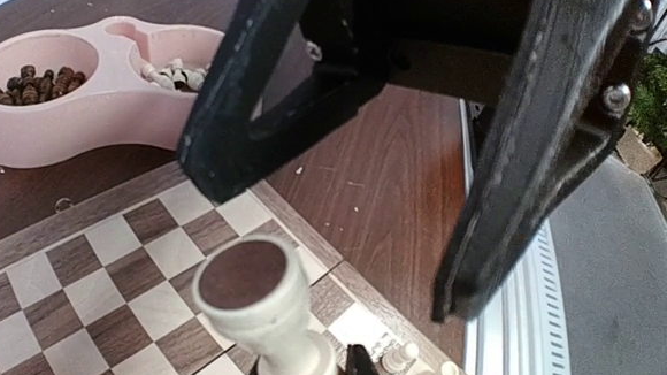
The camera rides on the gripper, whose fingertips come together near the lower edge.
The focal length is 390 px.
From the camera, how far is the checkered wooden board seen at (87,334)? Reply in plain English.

Depth: 7.2 in.

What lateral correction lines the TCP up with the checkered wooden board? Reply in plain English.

Just about 5.1 in left.

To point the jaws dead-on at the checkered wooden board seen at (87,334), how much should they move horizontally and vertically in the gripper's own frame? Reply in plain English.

It's 5.1 in left and 3.1 in down.

